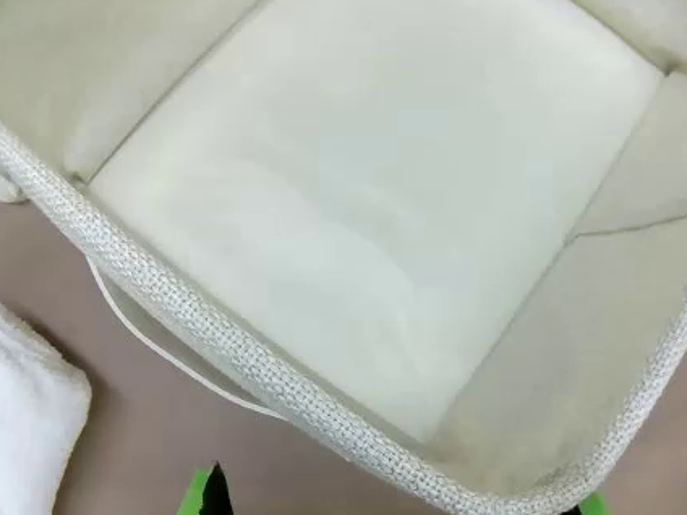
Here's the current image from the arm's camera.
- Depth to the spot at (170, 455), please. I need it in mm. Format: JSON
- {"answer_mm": 236}
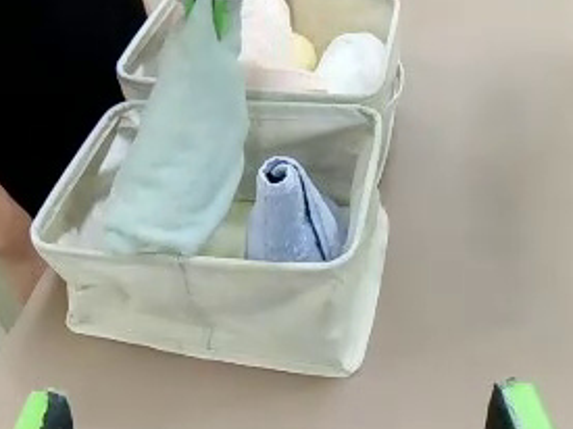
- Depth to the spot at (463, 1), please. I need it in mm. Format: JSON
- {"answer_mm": 1109}
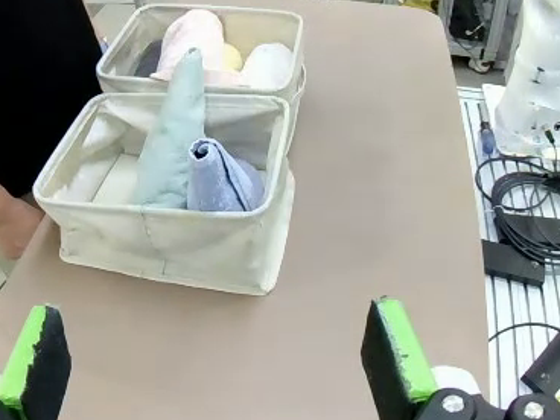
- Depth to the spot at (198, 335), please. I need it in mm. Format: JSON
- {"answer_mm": 608}
